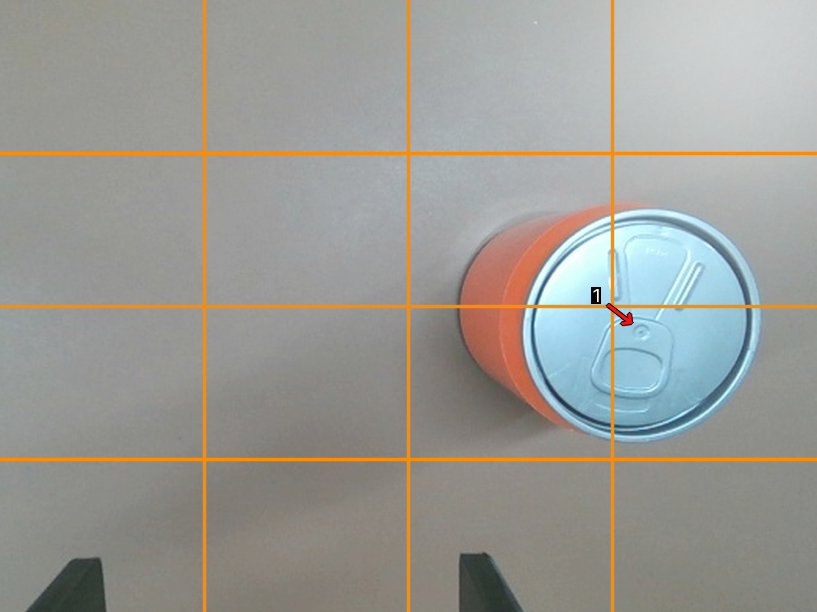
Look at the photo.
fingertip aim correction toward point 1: Right by 9.0 in, up by 1.8 in
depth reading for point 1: 16.6 in
